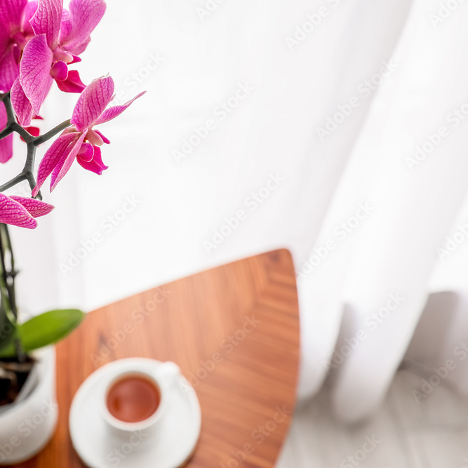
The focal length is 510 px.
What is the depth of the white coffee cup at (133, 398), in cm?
67.0
